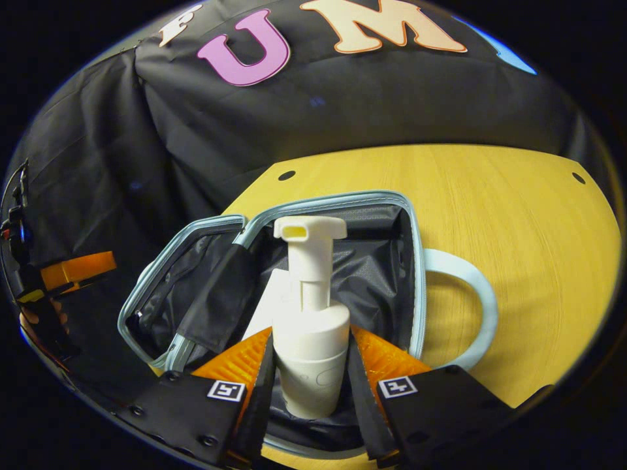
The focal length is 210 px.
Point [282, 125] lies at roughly 0.562 m from the camera.
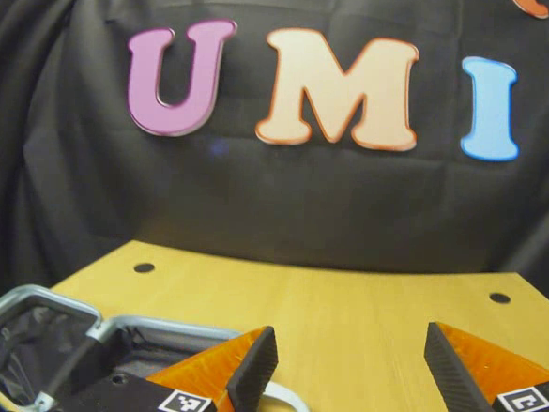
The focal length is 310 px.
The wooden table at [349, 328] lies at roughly 0.455 m from the camera.
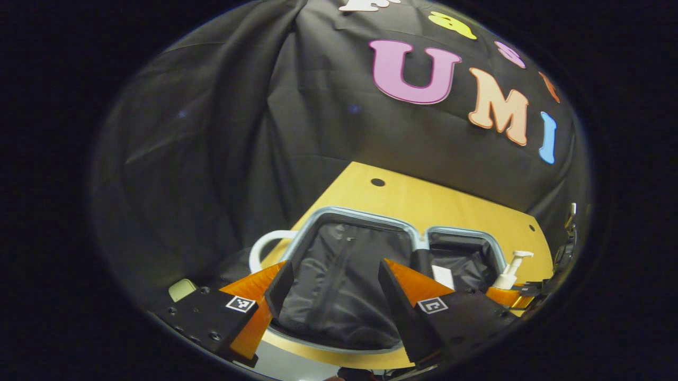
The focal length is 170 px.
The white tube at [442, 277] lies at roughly 0.259 m from the camera.
